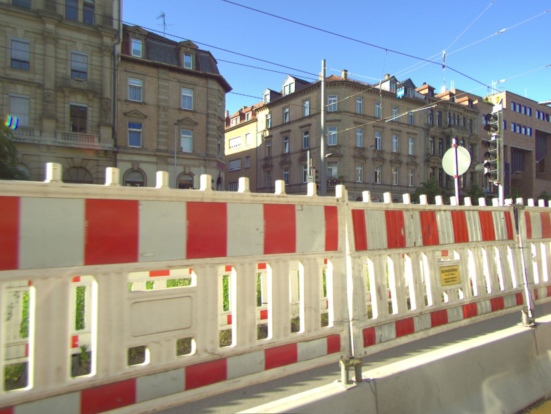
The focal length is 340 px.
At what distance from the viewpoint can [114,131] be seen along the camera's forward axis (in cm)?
2559

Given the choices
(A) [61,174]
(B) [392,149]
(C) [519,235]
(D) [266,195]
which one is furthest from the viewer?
(D) [266,195]

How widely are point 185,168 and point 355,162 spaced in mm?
20330

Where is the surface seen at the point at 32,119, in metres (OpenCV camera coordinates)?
(-16.63, -5.78, 23.00)

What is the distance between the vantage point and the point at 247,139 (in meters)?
48.5

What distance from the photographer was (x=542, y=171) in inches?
2568

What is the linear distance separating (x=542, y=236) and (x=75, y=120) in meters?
34.7

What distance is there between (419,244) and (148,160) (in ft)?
88.4

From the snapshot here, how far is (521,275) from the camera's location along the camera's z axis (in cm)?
320

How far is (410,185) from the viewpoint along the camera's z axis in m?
43.3

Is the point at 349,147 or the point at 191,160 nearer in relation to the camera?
the point at 191,160

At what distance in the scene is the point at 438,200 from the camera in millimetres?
45847

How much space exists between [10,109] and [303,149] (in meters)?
27.1

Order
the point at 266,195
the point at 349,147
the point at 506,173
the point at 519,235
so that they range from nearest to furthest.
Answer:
the point at 519,235, the point at 349,147, the point at 266,195, the point at 506,173

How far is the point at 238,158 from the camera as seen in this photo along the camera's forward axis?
50248mm

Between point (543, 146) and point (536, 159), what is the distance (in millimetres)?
4337

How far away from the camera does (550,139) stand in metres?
64.4

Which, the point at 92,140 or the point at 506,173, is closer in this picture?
the point at 92,140

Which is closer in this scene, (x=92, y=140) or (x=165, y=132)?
(x=92, y=140)

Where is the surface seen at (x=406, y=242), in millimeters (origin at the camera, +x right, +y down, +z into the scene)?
(945, 249, 2467)

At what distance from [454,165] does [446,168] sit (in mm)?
165

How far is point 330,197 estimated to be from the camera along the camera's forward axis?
124ft

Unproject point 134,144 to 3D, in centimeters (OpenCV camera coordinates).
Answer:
(-1108, -474, 2650)
